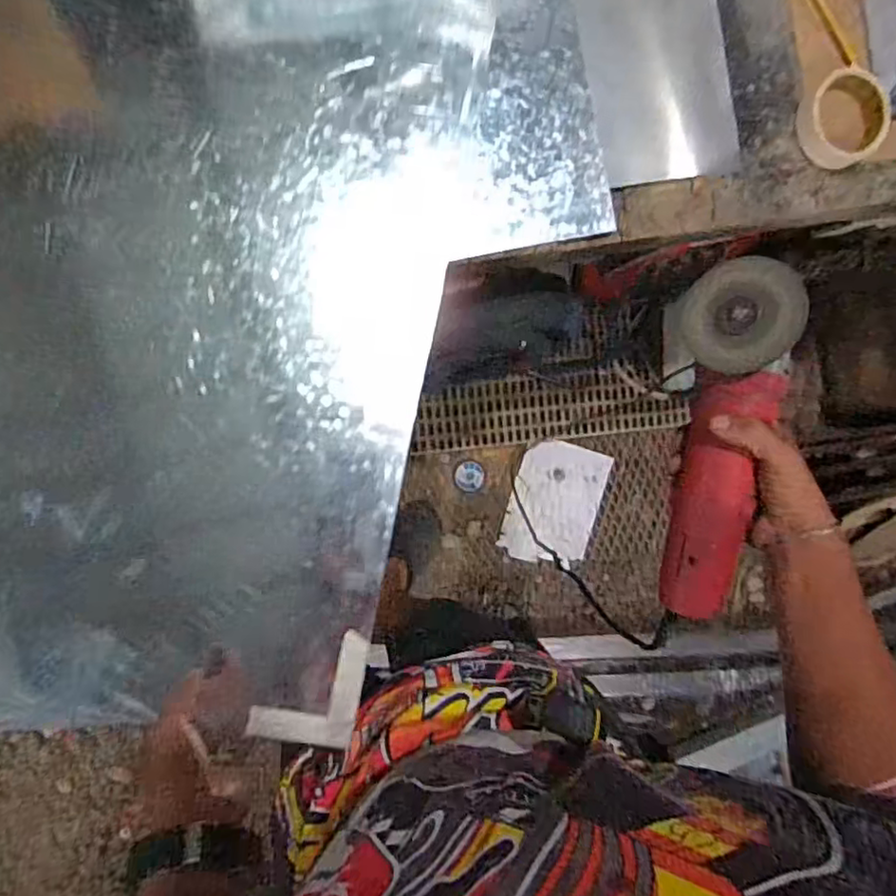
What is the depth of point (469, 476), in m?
1.50
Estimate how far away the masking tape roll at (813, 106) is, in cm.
66.5
